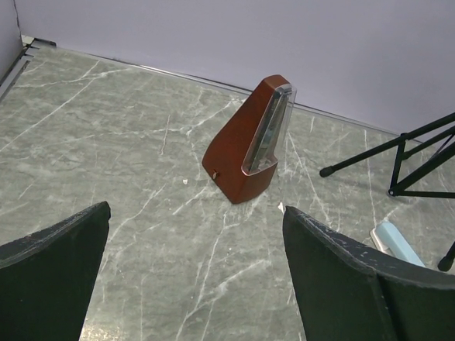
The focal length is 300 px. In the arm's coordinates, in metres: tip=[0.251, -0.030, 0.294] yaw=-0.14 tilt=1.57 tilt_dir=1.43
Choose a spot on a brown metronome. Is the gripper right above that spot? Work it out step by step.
Brown metronome: pixel (240, 161)
Where the gripper would land: (132, 333)
Error right in the image ≈ 0.116 m
Error up in the image ≈ 0.235 m
Image right, in the arm's axes = (cos(yaw), sin(yaw)) = (cos(-0.14), sin(-0.14)) = (0.990, -0.140)
Image up, in the arm's axes = (-sin(yaw), cos(yaw)) = (0.140, 0.990)
Move = error right × image right + error up × image up = 0.116 × (0.990, -0.140) + 0.235 × (0.140, 0.990) = (0.148, 0.216) m
Goal = tip + move = (0.251, -0.030) + (0.148, 0.216) = (0.399, 0.186) m
Length of the move = √(0.148² + 0.216²) = 0.262 m
Lined up (within 0.02 m)? 0.262 ≥ 0.02, so no
